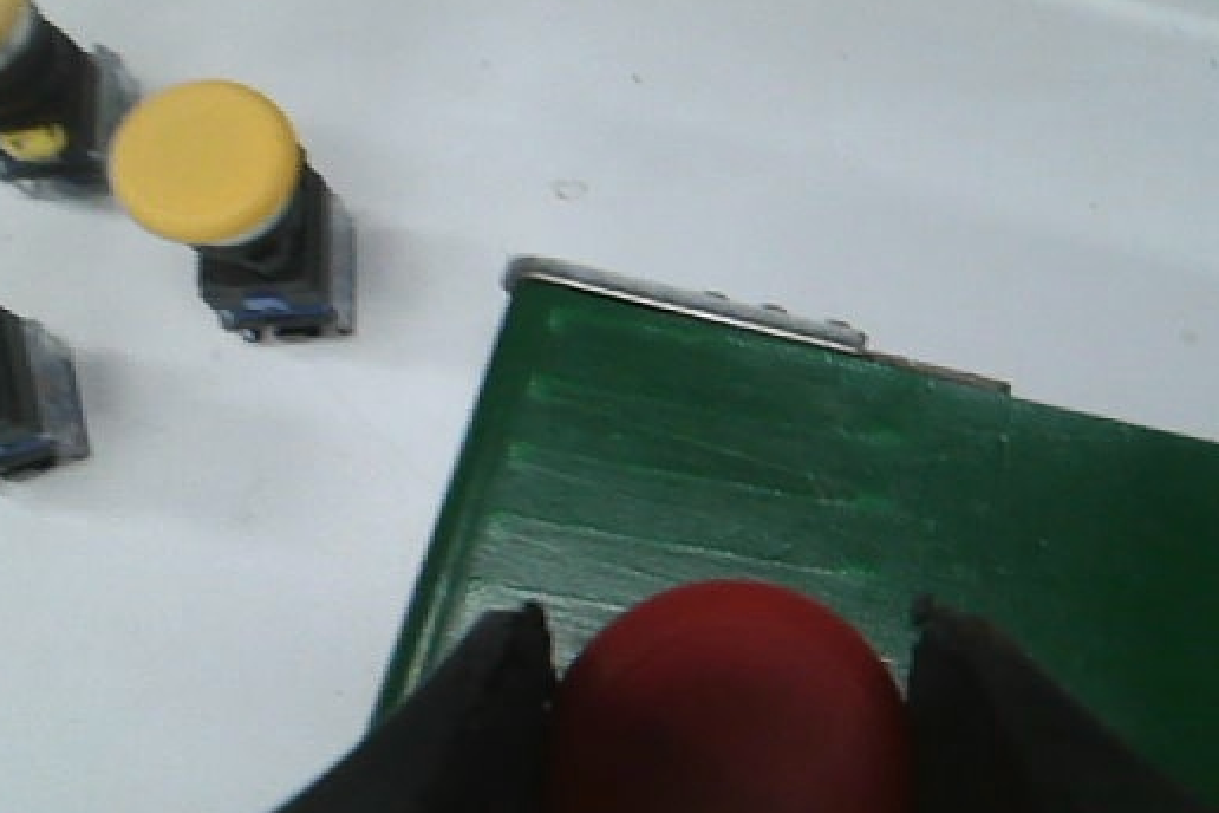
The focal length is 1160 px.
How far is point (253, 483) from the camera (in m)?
0.306
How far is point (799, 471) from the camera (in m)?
0.241
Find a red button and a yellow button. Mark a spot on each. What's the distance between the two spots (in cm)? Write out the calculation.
Red button: at (726, 785), depth: about 11.3 cm
Yellow button: at (206, 150), depth: about 24.8 cm
Offset across the image: about 14.5 cm
Depth offset = 24.8 - 11.3 = 13.5 cm
Total distance = sqrt(offset across the image^2 + depth offset^2) = sqrt(14.5^2 + 13.5^2) = 19.8 cm
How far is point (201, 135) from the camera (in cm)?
24.9
